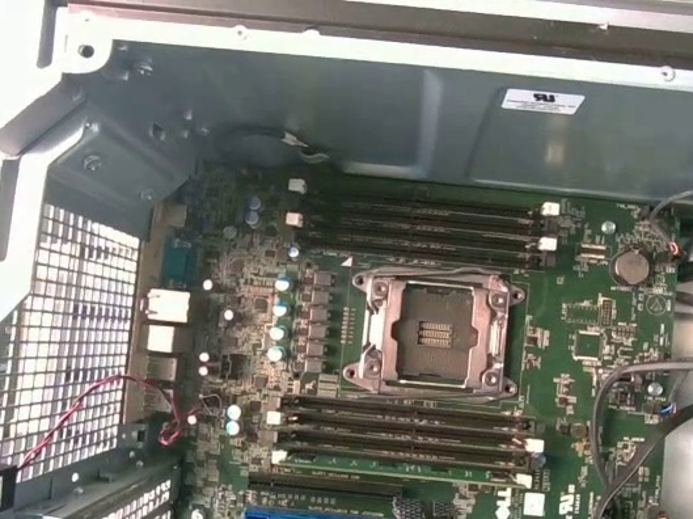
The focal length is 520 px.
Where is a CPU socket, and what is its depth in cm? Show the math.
Location: (436, 324)
Opposite edges: (364, 330), (506, 334)
Span in pixels = √((506 − 364)² + (334 − 330)²) = 142 px
Real span ≈ 8.3 cm
Distance = focal length × real span ÷ span in pixels = 520 × 8.3 ÷ 142 = 30.4 cm
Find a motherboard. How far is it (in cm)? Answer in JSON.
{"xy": [408, 341], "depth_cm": 30.6}
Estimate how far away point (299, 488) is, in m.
0.30
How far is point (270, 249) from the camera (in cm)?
31.2
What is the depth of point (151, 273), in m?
0.29
